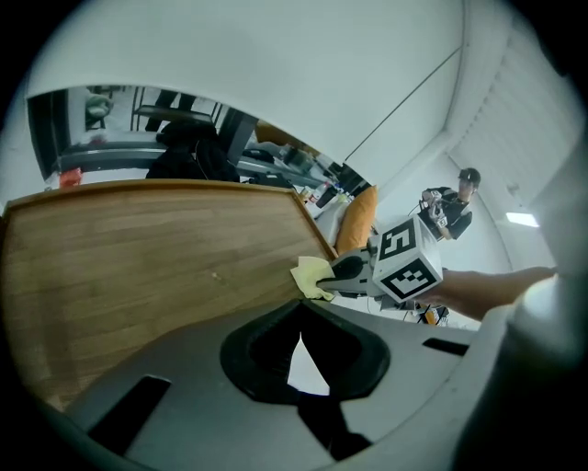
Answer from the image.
Input: Which would the camera see as farther away: point column 172, row 205 or point column 321, row 295? Tell me briefly.
Output: Point column 321, row 295.
Input: I'm trying to figure out if point column 197, row 320 or point column 199, row 281 is closer to the camera. Which? Tell me briefly.
Output: Point column 197, row 320 is in front.
Input: Tell me the distance between point column 172, row 205 and point column 416, row 279. Tell me briefly.
Output: About 34.7 cm.
Input: From where this photo was taken, how far away is point column 409, row 177? Tell me briefly.
Output: That's 204.4 cm.
Input: What is the depth value of point column 292, row 218? Tell me briefly.
Output: Approximately 33.8 cm.
